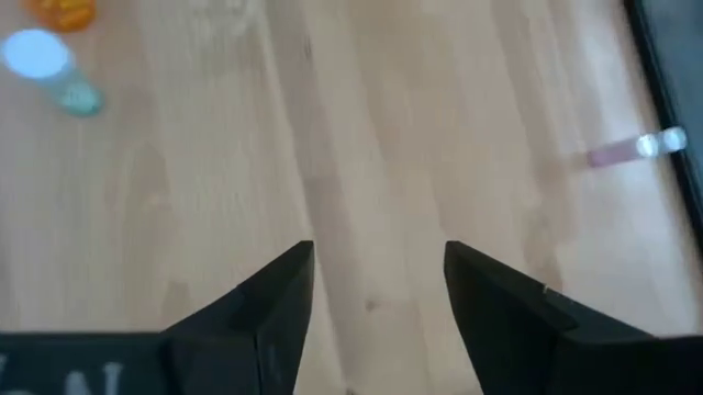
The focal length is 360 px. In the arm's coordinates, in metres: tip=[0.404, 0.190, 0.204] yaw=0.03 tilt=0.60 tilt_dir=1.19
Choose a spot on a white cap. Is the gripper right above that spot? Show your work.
White cap: at (37, 56)
Spot straight below the gripper: (298, 261)
Gap right in the picture: about -0.152 m
Gap up in the picture: about 0.103 m
Picture right, in the arm's axes = (cos(yaw), sin(yaw)) = (cos(0.03), sin(0.03)) = (1.000, 0.030)
Picture up, in the arm's axes = (-sin(yaw), cos(yaw)) = (-0.030, 1.000)
Move = gap right * picture right + gap up * picture up = -0.152 * (1.000, 0.030) + 0.103 * (-0.030, 1.000) = (-0.155, 0.098) m
Target = tip + move = (0.404, 0.190) + (-0.155, 0.098) = (0.249, 0.288) m
Distance to move = sqrt((-0.155)^2 + 0.098^2) = 0.183 m
Lined up (within 0.02 m)? 0.183 >= 0.02, so no
